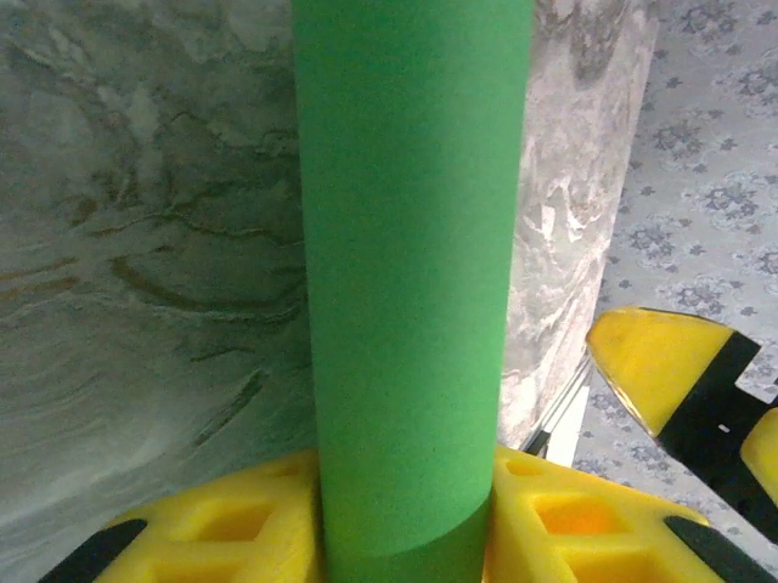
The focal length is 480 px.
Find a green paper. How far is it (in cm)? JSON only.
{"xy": [411, 85], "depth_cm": 4.6}
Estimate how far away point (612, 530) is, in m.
0.065
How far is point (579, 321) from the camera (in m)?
0.472
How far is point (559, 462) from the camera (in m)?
0.614
